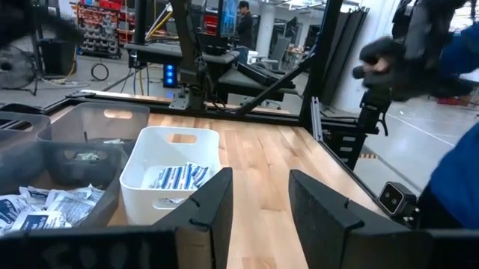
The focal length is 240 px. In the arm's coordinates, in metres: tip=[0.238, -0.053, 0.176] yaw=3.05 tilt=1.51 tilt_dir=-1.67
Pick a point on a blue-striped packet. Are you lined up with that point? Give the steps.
Blue-striped packet: at (200, 171)
Spot straight below the gripper: below the picture
Gap right in the picture: about -0.059 m
Gap up in the picture: about 0.273 m
Picture right, in the arm's axes = (cos(yaw), sin(yaw)) = (cos(3.05), sin(3.05)) = (-0.996, 0.091)
Picture up, in the arm's axes = (-sin(yaw), cos(yaw)) = (-0.091, -0.996)
Move = gap right * picture right + gap up * picture up = -0.059 * (-0.996, 0.091) + 0.273 * (-0.091, -0.996) = (0.034, -0.277) m
New position = tip + move = (0.238, -0.053) + (0.034, -0.277) = (0.272, -0.330) m
Length of the move = sqrt(0.034^2 + (-0.277)^2) = 0.279 m
Lined up (within 0.02 m)? 0.279 >= 0.02, so no
